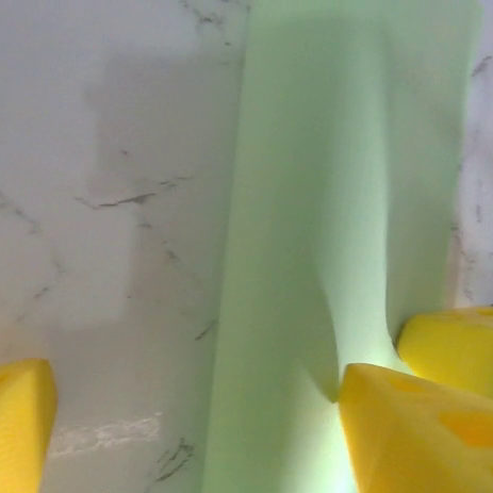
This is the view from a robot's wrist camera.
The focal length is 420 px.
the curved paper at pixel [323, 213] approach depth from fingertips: 4 cm.
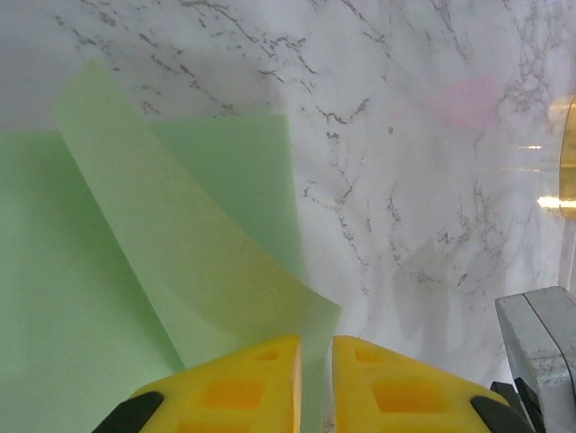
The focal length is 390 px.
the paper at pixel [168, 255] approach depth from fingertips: 1 cm.
